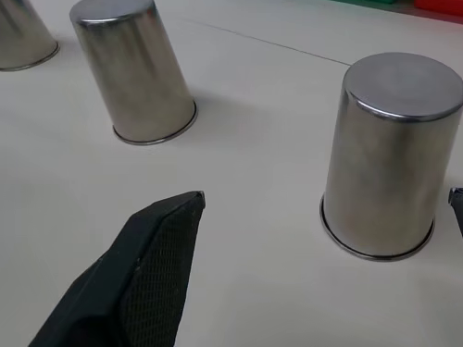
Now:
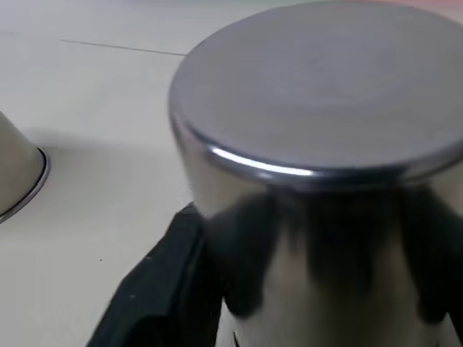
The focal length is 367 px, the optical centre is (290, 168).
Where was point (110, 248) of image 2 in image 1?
[243, 164]
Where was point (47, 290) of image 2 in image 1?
[209, 180]
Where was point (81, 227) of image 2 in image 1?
[223, 149]
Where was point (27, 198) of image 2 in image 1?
[187, 128]
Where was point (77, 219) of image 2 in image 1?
[220, 145]
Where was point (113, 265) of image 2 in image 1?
[246, 173]
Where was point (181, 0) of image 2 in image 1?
out of view
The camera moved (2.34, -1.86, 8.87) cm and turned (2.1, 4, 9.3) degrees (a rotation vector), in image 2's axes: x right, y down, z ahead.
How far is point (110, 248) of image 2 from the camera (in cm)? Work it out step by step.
In image 1: (243, 164)
Lens distortion: small
Corrected for the turn = (243, 164) rotated by (-2.1, -4, -9.3) degrees = (218, 187)
Parallax in x = 218 - 110 = 108 px
Pixels from centre = 218 - 290 = -72 px
Depth = (focal length * move right - pixels from centre * move ahead) / parallax = (367 * 2.34 - (-72) * 8.87) / 108 = (858.78 - (-638.64)) / 108 = 1497.42 / 108 = 13.9 cm
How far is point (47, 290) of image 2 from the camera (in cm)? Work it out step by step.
In image 1: (209, 180)
Lens distortion: small
Corrected for the turn = (209, 180) rotated by (-2.1, -4, -9.3) degrees = (186, 209)
Parallax in x = 186 - 47 = 139 px
Pixels from centre = 186 - 290 = -104 px
Depth = (focal length * move right - pixels from centre * move ahead) / parallax = (367 * 2.34 - (-104) * 8.87) / 139 = (858.78 - (-922.48)) / 139 = 1781.26 / 139 = 12.8 cm
